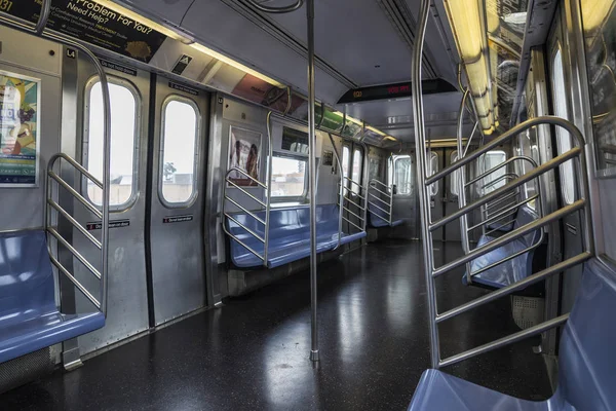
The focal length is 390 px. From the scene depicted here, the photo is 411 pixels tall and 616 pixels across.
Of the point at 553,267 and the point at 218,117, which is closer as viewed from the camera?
the point at 553,267

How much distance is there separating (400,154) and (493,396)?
965cm

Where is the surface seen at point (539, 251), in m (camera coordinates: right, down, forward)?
(1.73, 0.34, 2.93)

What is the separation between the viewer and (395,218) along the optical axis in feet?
34.2

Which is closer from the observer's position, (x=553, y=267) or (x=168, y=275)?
(x=553, y=267)

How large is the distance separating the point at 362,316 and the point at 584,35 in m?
3.06

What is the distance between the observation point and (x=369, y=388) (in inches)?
98.7

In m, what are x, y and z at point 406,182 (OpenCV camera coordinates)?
(2.62, -0.62, 10.48)

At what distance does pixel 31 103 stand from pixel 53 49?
42 cm

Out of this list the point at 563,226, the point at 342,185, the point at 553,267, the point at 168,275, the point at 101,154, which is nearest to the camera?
the point at 553,267

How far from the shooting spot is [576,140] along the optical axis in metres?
1.17

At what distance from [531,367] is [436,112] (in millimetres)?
4368

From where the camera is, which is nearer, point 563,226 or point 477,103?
point 563,226

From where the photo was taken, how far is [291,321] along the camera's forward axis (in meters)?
3.84

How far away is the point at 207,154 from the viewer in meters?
4.28

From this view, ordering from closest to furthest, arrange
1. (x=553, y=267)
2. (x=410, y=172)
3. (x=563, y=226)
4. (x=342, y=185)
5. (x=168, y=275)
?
(x=553, y=267) < (x=563, y=226) < (x=168, y=275) < (x=342, y=185) < (x=410, y=172)

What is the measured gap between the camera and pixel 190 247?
414 centimetres

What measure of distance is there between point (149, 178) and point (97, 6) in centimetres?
150

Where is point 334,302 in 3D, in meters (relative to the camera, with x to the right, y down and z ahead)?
(0.30, 1.10, 4.47)

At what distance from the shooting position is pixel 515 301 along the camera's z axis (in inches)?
129

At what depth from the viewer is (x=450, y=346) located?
10.5 feet

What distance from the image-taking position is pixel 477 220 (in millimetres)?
9461

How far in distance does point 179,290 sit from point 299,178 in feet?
9.78
